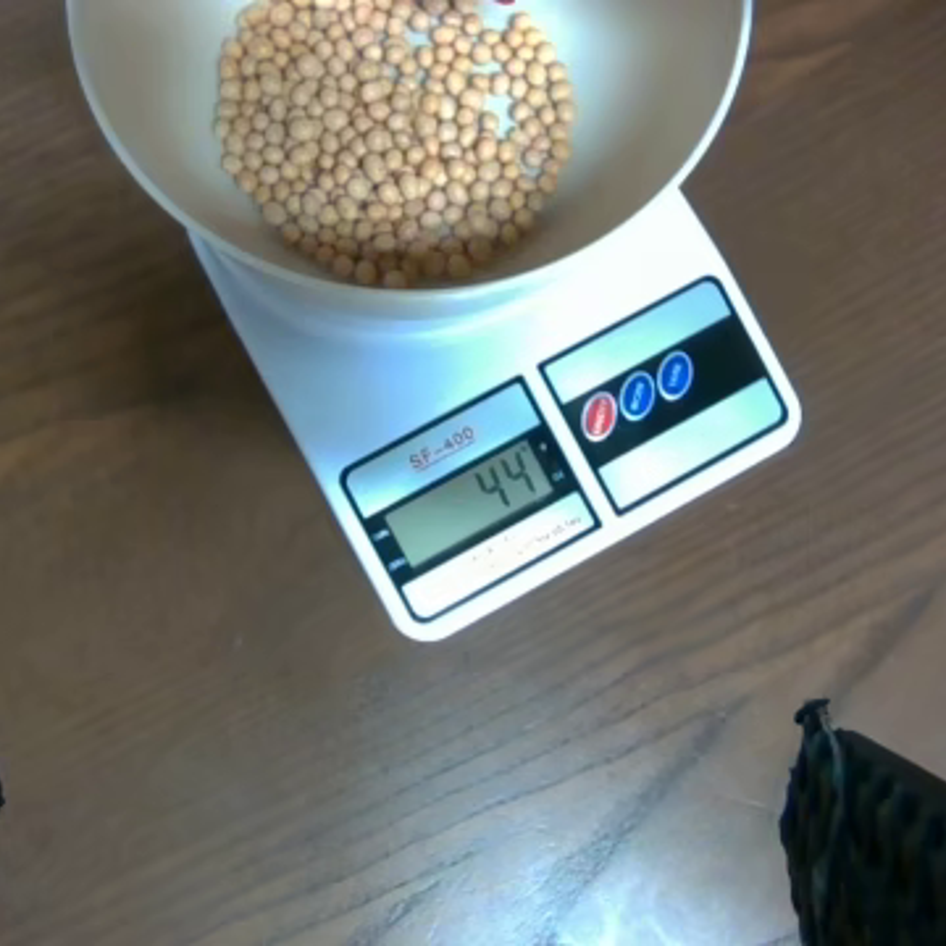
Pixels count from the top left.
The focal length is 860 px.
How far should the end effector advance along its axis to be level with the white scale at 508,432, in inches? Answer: 7.1 in.
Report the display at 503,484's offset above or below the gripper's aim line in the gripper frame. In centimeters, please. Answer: 5.0 cm down.
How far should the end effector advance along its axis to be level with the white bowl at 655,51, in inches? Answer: 7.6 in.
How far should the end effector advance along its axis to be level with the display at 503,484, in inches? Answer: 6.8 in.
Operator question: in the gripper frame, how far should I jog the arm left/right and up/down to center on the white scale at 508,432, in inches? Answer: 1.4 in to the right; 1.4 in down.
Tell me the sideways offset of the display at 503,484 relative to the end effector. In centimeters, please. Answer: 3.4 cm to the right.
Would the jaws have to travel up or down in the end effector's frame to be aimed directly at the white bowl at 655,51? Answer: Up.
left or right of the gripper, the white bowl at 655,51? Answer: Right.
